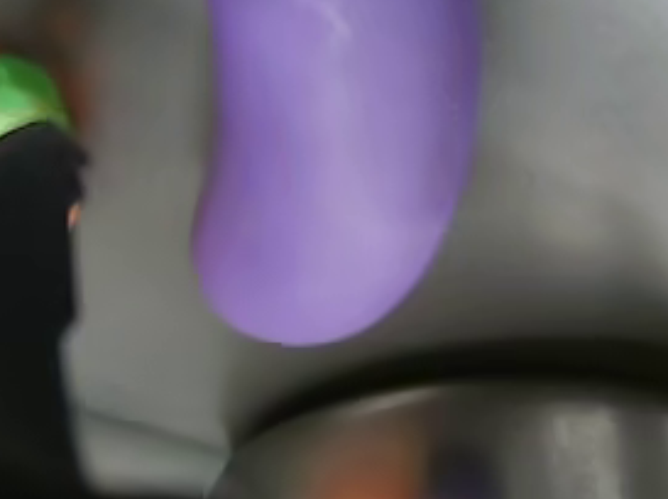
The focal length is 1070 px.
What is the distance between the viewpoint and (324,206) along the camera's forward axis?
0.167 m

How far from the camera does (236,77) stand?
155 millimetres

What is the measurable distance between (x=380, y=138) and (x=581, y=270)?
0.099 m

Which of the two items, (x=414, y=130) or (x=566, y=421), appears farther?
(x=566, y=421)

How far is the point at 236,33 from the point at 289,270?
4.8 cm

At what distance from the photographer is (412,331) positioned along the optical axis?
26.3 cm

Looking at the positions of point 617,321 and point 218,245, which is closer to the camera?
point 218,245

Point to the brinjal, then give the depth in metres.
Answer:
[331,35], 0.141 metres

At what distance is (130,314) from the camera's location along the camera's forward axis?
26.1 centimetres

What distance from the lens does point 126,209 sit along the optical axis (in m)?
0.225

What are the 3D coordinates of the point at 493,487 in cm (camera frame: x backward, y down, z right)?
(-24.1, 5.5, 3.8)

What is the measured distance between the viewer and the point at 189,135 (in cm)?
20.6

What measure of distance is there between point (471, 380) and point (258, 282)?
9.6 cm

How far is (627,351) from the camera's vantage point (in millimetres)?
268

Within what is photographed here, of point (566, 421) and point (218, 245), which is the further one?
point (566, 421)

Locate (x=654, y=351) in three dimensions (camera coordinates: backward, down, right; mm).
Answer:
(-269, 26, 85)

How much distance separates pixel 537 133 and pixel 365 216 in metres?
0.050

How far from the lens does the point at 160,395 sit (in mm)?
298
